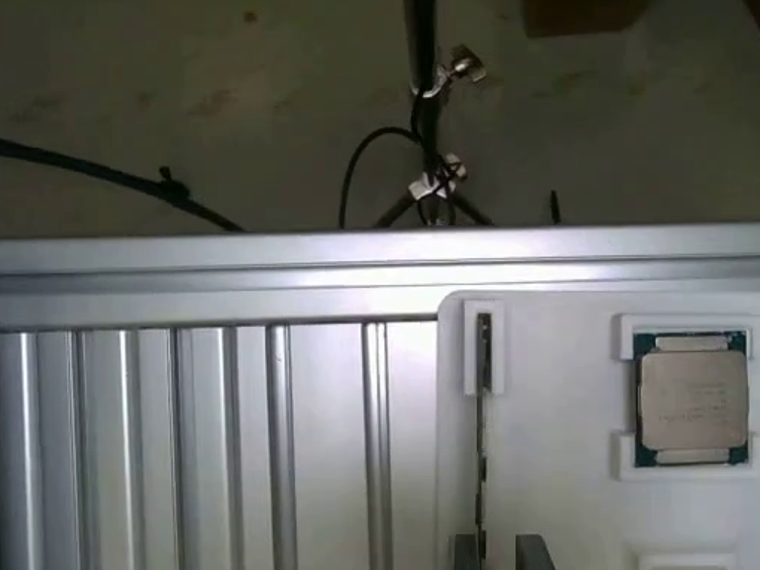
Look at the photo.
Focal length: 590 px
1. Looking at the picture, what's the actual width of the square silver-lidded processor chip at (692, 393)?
Just about 4.2 centimetres.
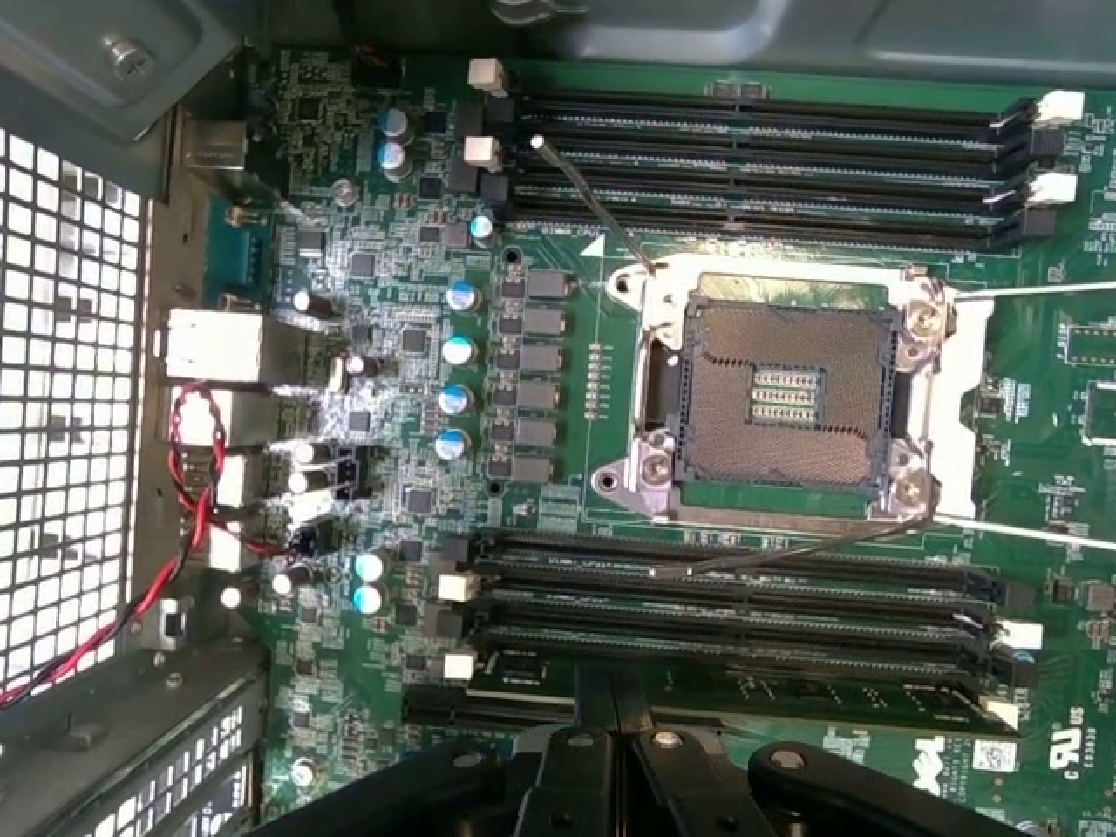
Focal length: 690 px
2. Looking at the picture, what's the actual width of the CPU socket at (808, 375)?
Just about 8.7 centimetres.
